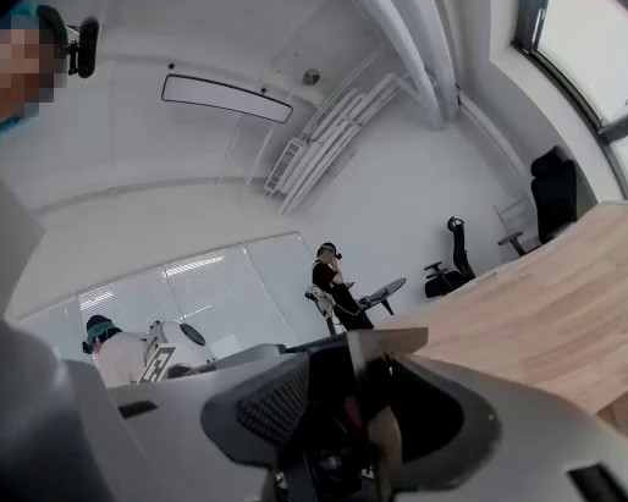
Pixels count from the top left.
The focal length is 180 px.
**Question:** is the spot at <199, 319> nearer to camera compared to the spot at <416, 263>
**Answer:** yep

**Question:** what's the real distance the spot at <416, 263> to the spot at <350, 204>
[m]
**Answer:** 1.36

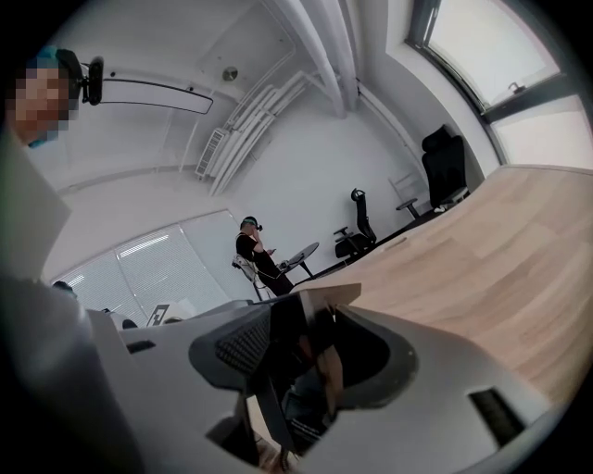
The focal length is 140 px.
**Question:** is the spot at <271, 218> nearer to camera compared to the spot at <340, 220>
**Answer:** nope

**Question:** what's the real distance the spot at <340, 220> to the spot at <289, 146>
[m]
**Answer:** 1.54

